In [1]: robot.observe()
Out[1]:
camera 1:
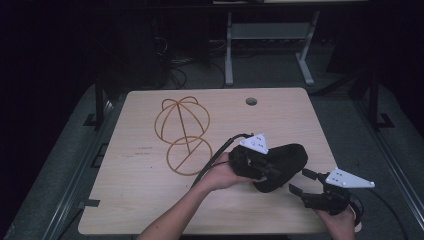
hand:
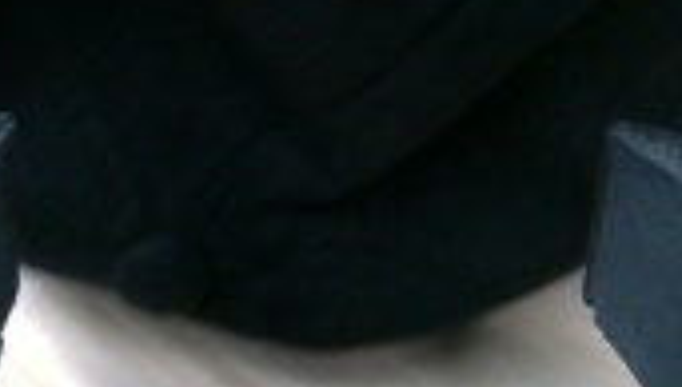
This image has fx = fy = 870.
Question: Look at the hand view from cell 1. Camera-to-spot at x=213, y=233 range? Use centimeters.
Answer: 14.8 cm.

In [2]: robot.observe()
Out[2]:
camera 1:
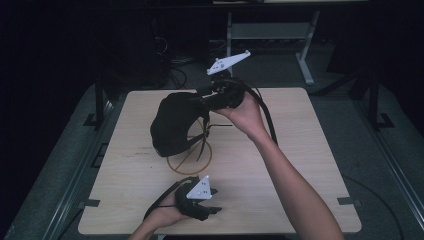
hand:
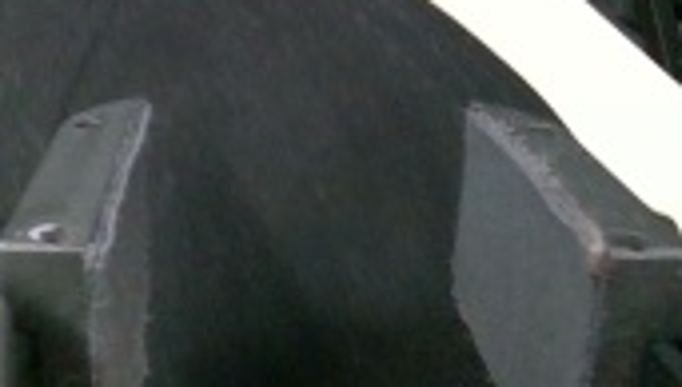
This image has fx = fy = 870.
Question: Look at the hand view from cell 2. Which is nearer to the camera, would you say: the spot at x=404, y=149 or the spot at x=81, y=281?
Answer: The spot at x=81, y=281.

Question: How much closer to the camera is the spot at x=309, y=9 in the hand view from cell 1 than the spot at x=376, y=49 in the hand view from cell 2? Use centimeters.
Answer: 2.8 cm.

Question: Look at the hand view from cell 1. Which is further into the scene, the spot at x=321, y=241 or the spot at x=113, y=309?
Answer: The spot at x=113, y=309.

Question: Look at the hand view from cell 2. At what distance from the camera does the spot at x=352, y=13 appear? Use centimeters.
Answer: 15.3 cm.

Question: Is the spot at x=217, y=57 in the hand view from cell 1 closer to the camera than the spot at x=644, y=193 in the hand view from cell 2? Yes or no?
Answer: Yes.

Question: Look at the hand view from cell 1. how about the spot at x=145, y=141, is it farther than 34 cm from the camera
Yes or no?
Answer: No.

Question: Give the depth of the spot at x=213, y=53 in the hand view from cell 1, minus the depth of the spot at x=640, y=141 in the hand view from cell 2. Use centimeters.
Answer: -36.6 cm.

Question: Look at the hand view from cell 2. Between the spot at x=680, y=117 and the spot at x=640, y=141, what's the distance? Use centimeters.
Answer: 3.3 cm.

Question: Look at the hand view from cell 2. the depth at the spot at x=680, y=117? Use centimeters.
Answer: 51.1 cm.

